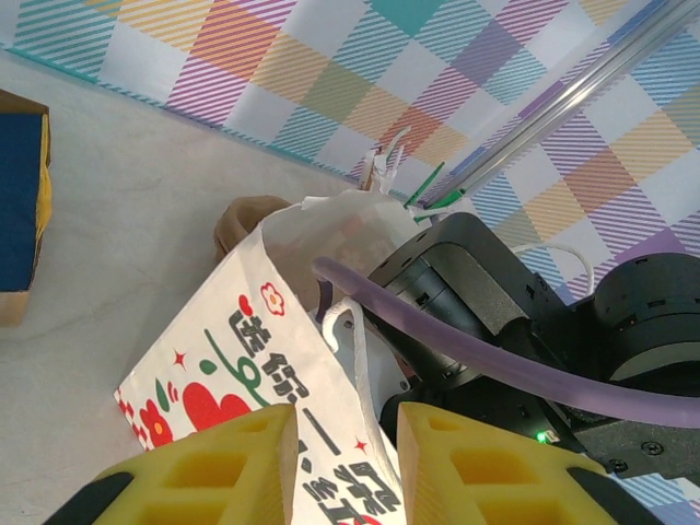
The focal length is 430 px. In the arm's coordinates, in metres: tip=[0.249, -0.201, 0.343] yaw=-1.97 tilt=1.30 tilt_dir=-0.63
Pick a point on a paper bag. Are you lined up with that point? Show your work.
Paper bag: at (252, 361)
Spot straight below the gripper: below the image
Error right in the image: about 0.031 m
Error up in the image: about 0.085 m
Image right, in the arm's axes = (cos(yaw), sin(yaw)) = (cos(-1.97), sin(-1.97)) = (-0.389, -0.921)
Image up, in the arm's axes = (-sin(yaw), cos(yaw)) = (0.921, -0.389)
Move = error right * image right + error up * image up = 0.031 * (-0.389, -0.921) + 0.085 * (0.921, -0.389) = (0.066, -0.062) m
Goal = tip + move = (0.249, -0.201) + (0.066, -0.062) = (0.315, -0.263) m
Length of the move = sqrt(0.066^2 + (-0.062)^2) = 0.091 m
Lined up (within 0.02 m)? 0.091 >= 0.02, so no
